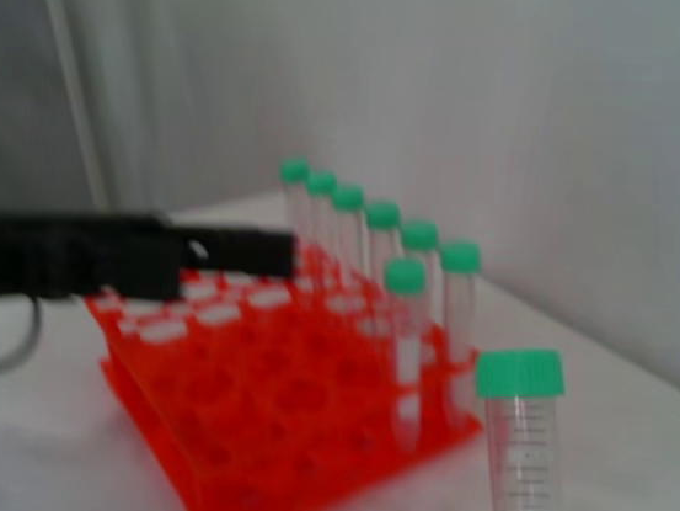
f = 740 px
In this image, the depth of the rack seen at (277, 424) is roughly 38.1 cm.
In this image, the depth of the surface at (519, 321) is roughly 55.7 cm.
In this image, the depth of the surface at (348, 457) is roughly 41.1 cm.
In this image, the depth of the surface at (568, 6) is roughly 47.2 cm.
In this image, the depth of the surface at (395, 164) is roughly 67.2 cm.
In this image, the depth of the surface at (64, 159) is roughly 149.3 cm.
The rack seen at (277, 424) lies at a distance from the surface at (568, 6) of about 31.3 cm.
